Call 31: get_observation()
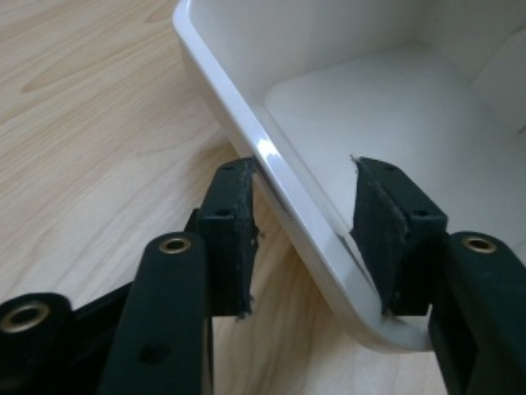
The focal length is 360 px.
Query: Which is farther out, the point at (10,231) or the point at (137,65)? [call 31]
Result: The point at (137,65)
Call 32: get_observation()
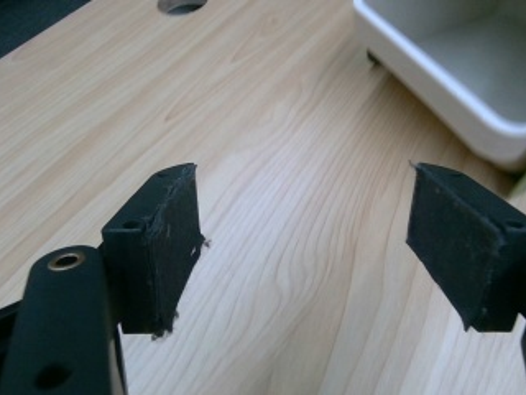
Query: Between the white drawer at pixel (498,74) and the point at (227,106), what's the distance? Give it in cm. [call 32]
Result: 19.9 centimeters
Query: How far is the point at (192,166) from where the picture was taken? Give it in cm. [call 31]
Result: 16.0 centimeters
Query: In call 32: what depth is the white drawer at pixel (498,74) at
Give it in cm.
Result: 24.8 centimeters
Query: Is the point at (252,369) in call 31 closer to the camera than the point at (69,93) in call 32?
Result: Yes
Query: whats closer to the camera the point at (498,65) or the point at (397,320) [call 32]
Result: The point at (397,320)
